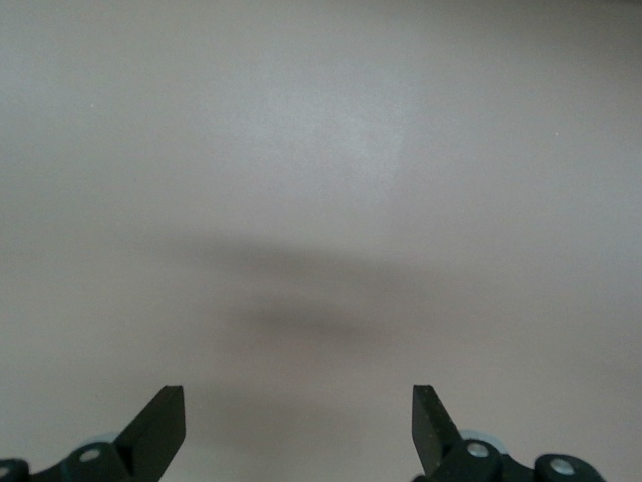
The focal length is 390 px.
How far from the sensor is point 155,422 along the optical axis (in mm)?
125

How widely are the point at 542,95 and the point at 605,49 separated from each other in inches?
3.38

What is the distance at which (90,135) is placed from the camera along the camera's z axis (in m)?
0.472

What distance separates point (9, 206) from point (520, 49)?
65.4 cm

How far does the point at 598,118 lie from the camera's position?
465 millimetres

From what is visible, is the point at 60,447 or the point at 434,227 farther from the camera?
the point at 60,447

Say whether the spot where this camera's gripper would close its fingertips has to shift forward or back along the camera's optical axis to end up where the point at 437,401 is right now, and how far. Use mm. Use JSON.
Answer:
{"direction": "back", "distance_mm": 30}

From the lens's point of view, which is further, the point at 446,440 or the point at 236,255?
the point at 236,255

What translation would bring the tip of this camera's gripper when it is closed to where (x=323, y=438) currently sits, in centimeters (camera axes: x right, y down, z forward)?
(1.0, 20.5, 37.2)

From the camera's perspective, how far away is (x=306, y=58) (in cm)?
45.6

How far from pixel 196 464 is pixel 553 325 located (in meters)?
0.525

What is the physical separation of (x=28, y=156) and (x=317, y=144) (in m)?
0.357

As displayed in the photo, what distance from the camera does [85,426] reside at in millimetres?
535

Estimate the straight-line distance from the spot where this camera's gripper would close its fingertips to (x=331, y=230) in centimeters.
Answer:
33.6

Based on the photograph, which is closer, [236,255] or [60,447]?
[236,255]

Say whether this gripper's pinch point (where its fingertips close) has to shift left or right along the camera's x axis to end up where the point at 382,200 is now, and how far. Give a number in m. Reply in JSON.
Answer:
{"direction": "right", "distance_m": 0.083}

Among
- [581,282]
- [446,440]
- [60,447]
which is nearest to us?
[446,440]

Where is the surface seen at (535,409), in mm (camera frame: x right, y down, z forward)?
(289, 224, 527)

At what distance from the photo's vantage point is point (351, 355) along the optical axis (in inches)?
20.33

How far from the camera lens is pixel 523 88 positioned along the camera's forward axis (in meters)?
0.460

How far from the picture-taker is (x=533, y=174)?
0.477 meters

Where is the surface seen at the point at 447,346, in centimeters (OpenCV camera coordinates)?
(16.4, 13.4, 51.4)

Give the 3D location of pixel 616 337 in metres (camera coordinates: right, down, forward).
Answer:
(0.388, 0.123, 0.511)

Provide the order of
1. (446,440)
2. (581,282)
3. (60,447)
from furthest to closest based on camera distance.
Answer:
(60,447) → (581,282) → (446,440)

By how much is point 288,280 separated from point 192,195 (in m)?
0.161

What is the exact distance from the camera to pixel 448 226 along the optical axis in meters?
0.488

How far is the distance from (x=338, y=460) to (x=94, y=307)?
391mm
